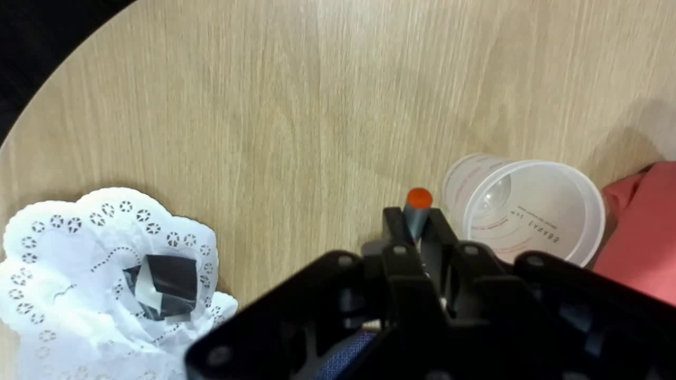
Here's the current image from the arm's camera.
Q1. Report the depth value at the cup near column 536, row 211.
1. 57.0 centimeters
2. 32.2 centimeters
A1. 2

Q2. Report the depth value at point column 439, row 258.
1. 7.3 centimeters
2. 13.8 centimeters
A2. 2

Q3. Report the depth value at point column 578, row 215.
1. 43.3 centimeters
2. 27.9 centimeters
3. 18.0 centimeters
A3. 2

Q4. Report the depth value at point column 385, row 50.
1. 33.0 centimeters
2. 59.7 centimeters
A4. 1

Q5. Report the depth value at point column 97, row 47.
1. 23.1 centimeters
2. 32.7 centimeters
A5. 2

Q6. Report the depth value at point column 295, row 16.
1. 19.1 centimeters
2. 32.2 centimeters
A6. 2

